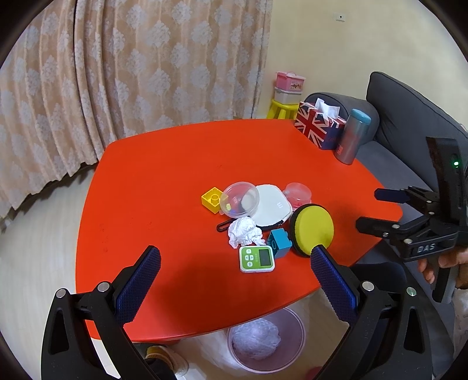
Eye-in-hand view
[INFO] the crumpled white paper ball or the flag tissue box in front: crumpled white paper ball
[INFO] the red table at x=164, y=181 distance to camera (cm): 33.6
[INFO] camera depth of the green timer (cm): 23.6
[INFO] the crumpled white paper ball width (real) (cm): 4.9
